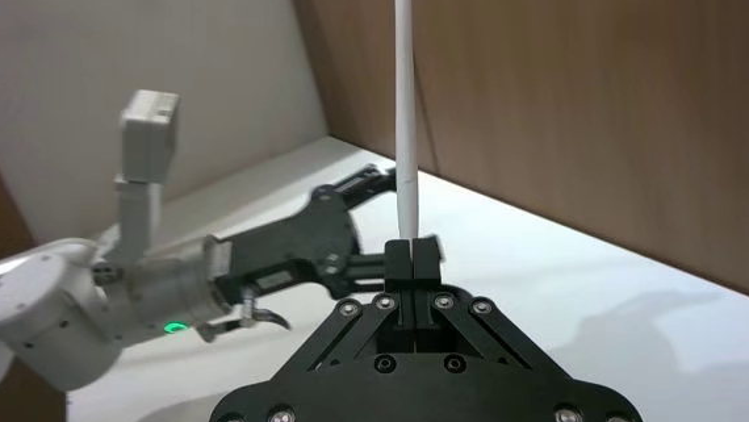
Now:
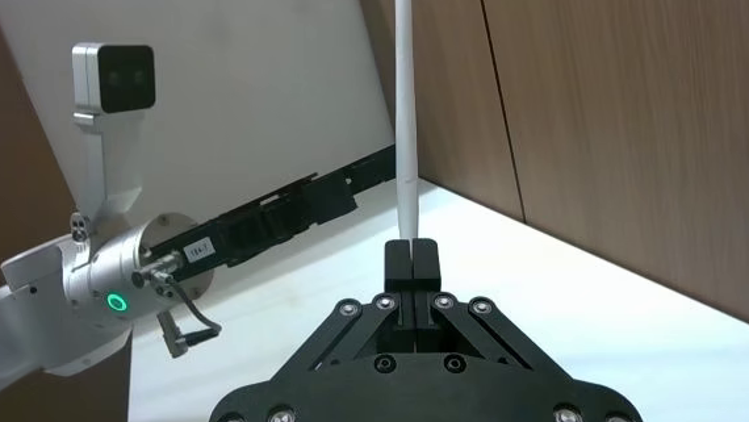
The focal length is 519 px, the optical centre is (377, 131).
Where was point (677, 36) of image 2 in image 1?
[551, 7]
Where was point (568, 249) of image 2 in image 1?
[474, 197]
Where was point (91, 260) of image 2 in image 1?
moved
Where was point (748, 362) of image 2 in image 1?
[603, 275]
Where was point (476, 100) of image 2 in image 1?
[395, 67]
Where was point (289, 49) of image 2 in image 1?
[219, 19]
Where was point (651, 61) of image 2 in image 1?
[533, 28]
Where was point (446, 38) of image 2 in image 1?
[367, 9]
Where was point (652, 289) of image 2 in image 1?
[539, 226]
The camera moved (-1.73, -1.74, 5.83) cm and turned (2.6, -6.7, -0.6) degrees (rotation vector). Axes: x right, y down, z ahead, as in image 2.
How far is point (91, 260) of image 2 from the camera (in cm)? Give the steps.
Same point in image 1: it moved, so can't triangulate
Estimated depth ~ 32.5 cm
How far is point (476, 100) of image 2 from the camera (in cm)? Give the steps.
Same point in image 1: (395, 67)
Lens distortion: small
Without the rotation = (395, 67) rotated by (-2.6, 6.7, 0.6) degrees = (457, 91)
Parallax in x = 457 - 476 = -19 px
Pixels from centre = 457 - 377 = 80 px
Depth = (focal length * move right - pixels from centre * move ahead) / parallax = (519 * (-1.73) - 80 * 5.83) / (-19) = (-897.87 - 466.4) / (-19) = -1364.27 / (-19) = 71.8 cm
